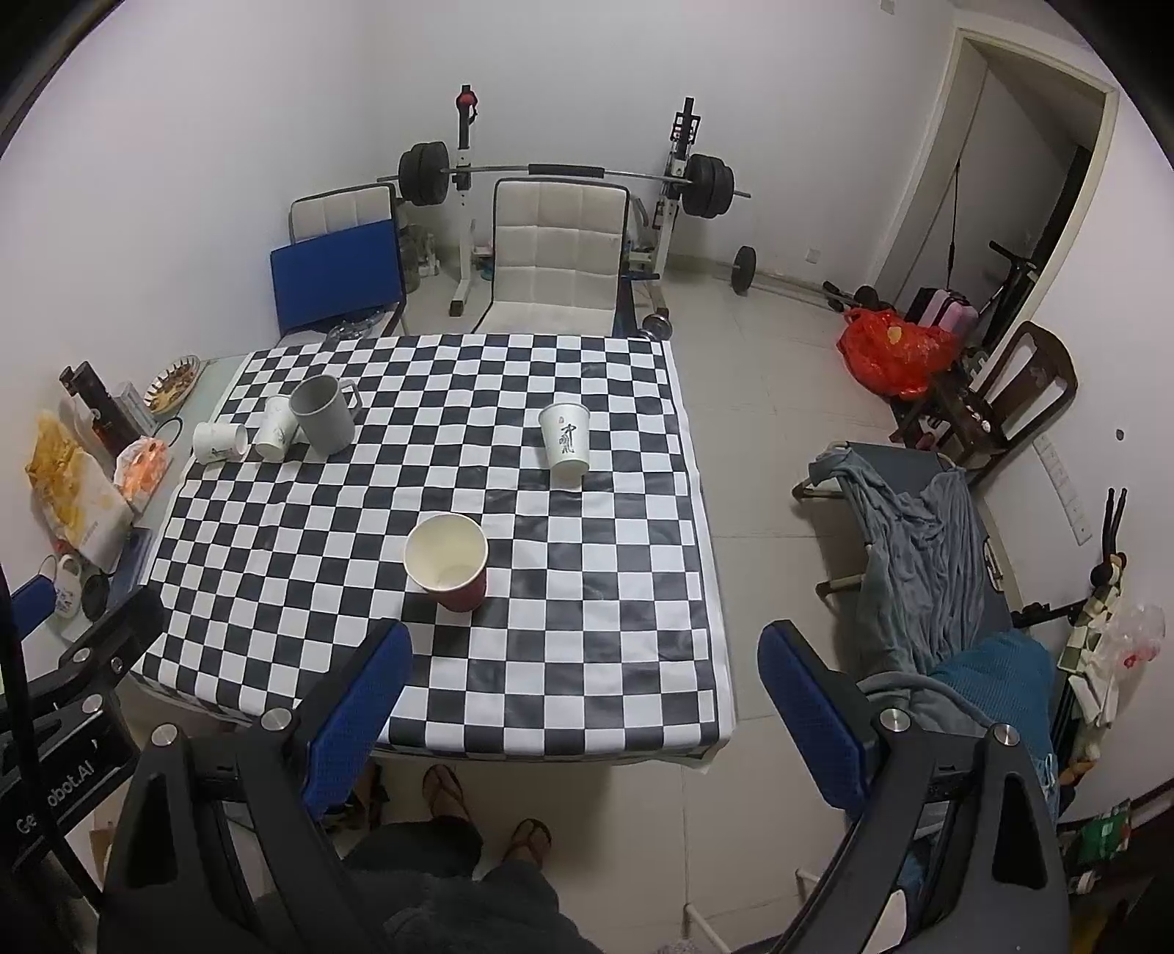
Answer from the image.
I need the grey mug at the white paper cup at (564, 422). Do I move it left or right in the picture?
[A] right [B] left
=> [A]
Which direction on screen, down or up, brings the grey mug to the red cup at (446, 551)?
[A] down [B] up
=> [A]
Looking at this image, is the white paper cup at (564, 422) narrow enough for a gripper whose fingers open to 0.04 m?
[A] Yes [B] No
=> [B]
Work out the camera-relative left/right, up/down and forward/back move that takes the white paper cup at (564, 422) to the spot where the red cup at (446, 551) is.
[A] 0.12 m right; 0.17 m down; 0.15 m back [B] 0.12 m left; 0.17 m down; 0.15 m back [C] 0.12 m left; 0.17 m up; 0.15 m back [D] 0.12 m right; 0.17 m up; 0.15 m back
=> [B]
